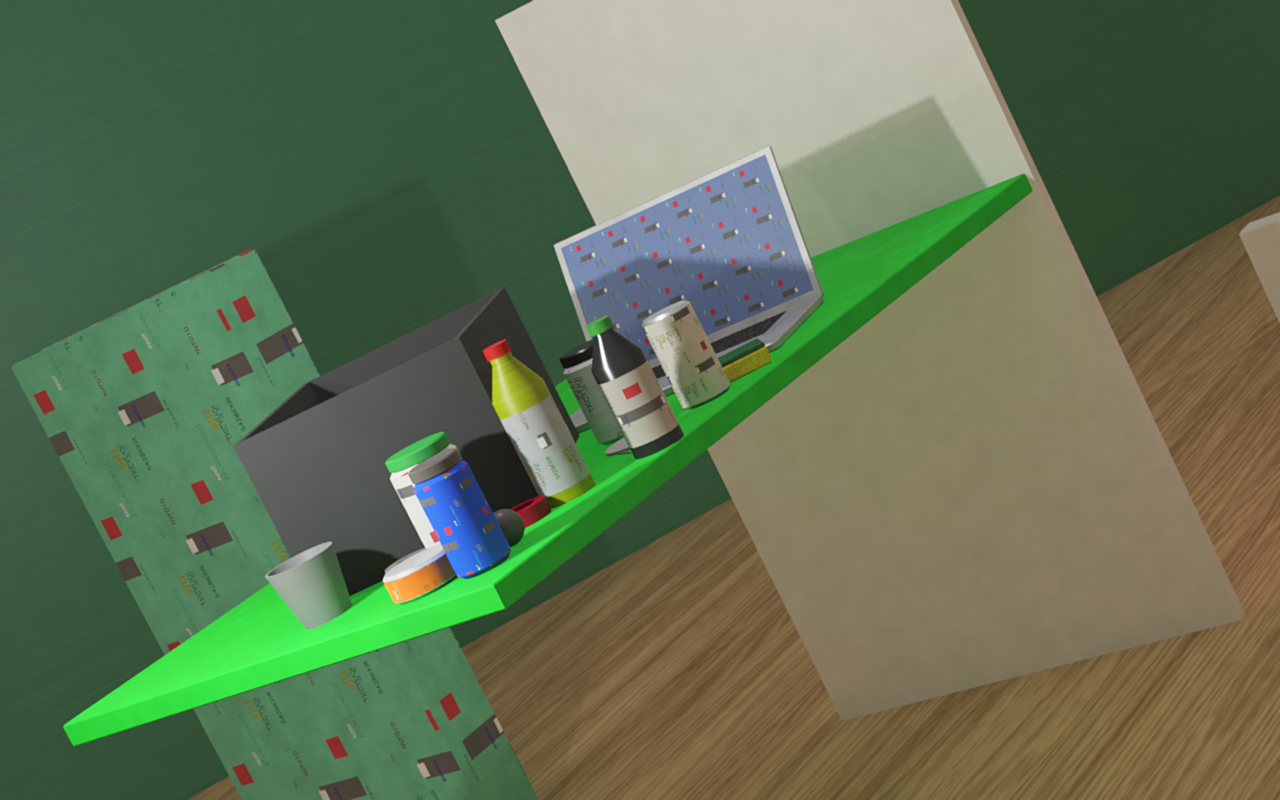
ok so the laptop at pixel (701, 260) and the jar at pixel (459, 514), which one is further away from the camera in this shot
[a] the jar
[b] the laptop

b

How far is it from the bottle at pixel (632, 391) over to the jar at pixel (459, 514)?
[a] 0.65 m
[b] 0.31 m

b

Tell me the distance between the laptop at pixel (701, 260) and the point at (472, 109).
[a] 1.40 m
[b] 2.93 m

b

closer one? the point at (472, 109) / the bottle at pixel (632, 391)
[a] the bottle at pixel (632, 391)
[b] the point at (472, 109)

a

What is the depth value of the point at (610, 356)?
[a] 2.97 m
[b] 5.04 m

a

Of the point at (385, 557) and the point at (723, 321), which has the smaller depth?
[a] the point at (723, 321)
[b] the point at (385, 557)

b

